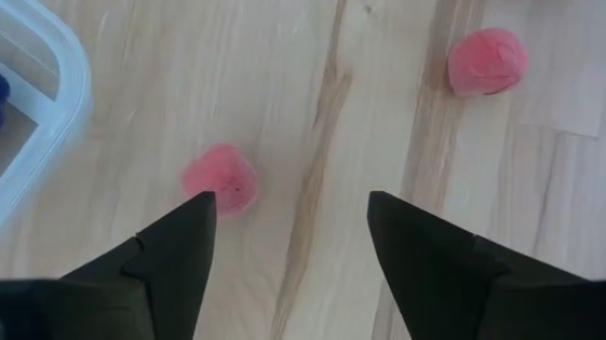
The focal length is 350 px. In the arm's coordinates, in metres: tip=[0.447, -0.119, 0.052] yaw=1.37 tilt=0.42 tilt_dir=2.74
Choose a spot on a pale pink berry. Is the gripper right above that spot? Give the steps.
Pale pink berry: at (220, 179)
Spot straight below the gripper: (275, 197)
Error right in the image: about -0.024 m
Error up in the image: about 0.009 m
Image right, in the arm's axes = (cos(yaw), sin(yaw)) = (cos(1.37), sin(1.37)) = (0.199, 0.980)
Image up, in the arm's axes = (-sin(yaw), cos(yaw)) = (-0.980, 0.199)
Move = error right * image right + error up * image up = -0.024 * (0.199, 0.980) + 0.009 * (-0.980, 0.199) = (-0.014, -0.022) m
Goal = tip + move = (0.447, -0.119) + (-0.014, -0.022) = (0.433, -0.141) m
Distance to move = sqrt((-0.014)^2 + (-0.022)^2) = 0.026 m
Lined up (within 0.02 m)? 0.026 >= 0.02, so no
